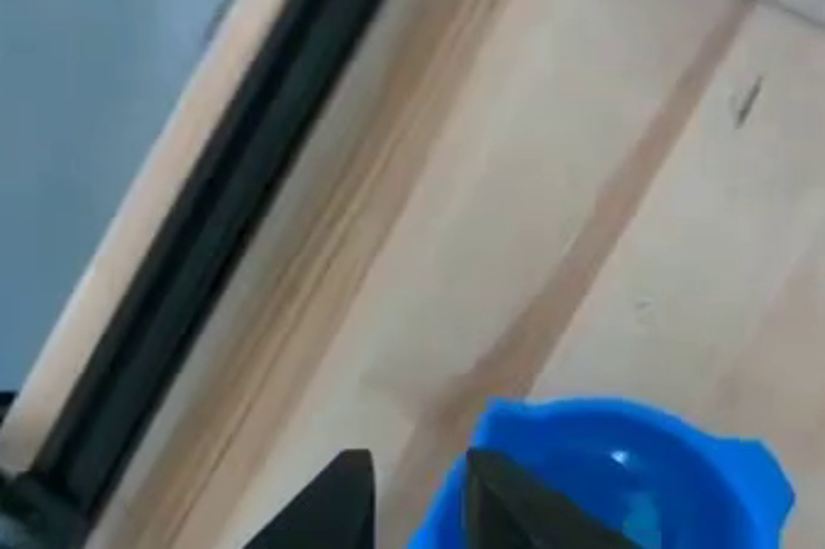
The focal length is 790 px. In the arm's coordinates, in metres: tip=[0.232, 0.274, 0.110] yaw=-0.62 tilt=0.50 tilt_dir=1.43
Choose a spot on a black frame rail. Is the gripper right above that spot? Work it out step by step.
Black frame rail: at (179, 272)
Where the gripper would land: (497, 456)
Error right in the image ≈ -0.089 m
Error up in the image ≈ 0.054 m
Image right, in the arm's axes = (cos(yaw), sin(yaw)) = (cos(-0.62), sin(-0.62)) = (0.814, -0.581)
Image up, in the arm's axes = (-sin(yaw), cos(yaw)) = (0.581, 0.814)
Move = error right * image right + error up * image up = -0.089 * (0.814, -0.581) + 0.054 * (0.581, 0.814) = (-0.041, 0.096) m
Target = tip + move = (0.232, 0.274) + (-0.041, 0.096) = (0.191, 0.370) m
Length of the move = sqrt((-0.041)^2 + 0.096^2) = 0.104 m
Lined up (within 0.02 m)? 0.104 >= 0.02, so no
